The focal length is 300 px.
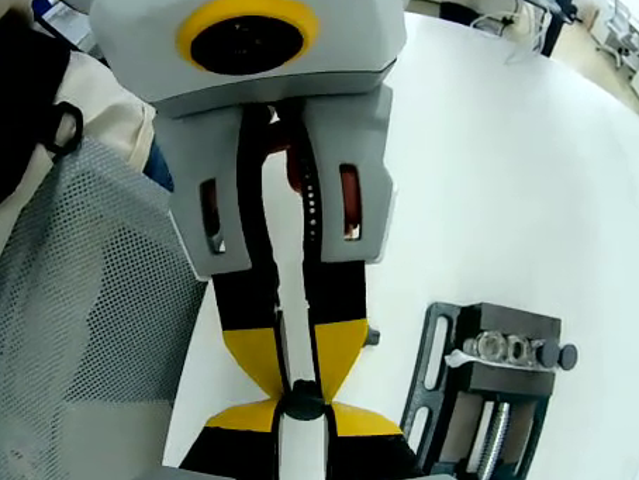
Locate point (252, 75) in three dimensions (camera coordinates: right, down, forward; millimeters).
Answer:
(-16, -41, 65)

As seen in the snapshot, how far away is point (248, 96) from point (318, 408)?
0.120m

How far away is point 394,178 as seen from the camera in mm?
269

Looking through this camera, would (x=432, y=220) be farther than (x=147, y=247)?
Yes

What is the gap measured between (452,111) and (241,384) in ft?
1.156

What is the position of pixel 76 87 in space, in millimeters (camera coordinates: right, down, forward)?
(-168, -114, 139)

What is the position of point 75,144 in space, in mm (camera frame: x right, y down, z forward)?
(-161, -69, 143)

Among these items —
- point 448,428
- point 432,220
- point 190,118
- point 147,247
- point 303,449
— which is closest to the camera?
point 190,118

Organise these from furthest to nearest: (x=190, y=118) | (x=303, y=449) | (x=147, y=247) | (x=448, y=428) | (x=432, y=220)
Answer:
1. (x=432, y=220)
2. (x=147, y=247)
3. (x=303, y=449)
4. (x=448, y=428)
5. (x=190, y=118)

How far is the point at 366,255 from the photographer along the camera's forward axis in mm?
103

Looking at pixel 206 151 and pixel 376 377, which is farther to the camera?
pixel 376 377

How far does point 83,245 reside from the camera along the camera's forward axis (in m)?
0.168

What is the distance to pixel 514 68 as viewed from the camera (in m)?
0.343

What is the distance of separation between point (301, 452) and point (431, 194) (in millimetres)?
244

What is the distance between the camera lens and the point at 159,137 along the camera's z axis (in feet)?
0.292

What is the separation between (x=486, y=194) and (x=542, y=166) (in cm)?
10.7

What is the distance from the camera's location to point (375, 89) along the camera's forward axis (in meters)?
0.088

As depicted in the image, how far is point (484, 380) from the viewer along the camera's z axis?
15.9 centimetres

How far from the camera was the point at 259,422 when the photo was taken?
0.078 meters

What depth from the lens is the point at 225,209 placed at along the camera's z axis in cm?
9.7

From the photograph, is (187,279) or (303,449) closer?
(303,449)

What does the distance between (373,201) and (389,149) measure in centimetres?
20.3

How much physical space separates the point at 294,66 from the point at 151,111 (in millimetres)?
227
